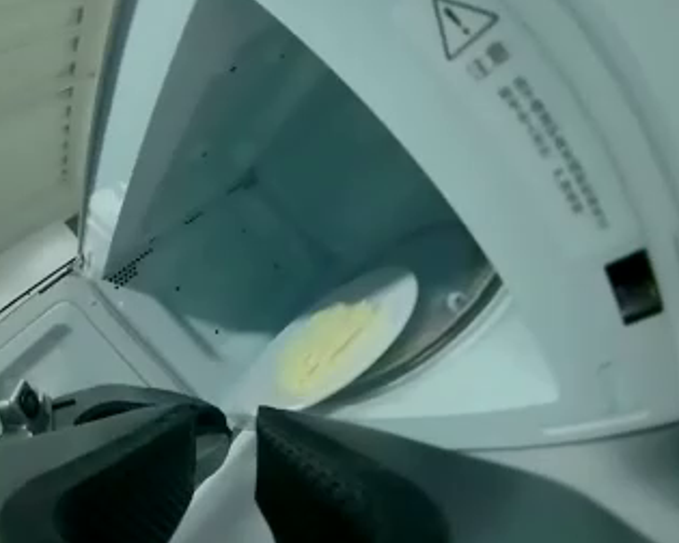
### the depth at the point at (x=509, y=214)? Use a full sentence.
The point at (x=509, y=214) is at a depth of 8.5 cm.

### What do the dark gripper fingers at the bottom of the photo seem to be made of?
They seem to be made of black plastic or rubber.

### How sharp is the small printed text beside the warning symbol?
It is too blurry to read.

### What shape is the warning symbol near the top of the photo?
It is a triangle.

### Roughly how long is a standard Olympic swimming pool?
It is 50 metres long.

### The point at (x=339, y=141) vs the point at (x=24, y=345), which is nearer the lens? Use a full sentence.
Comparing the point at (x=339, y=141) with the point at (x=24, y=345), the nearer to the camera is the point at (x=24, y=345).

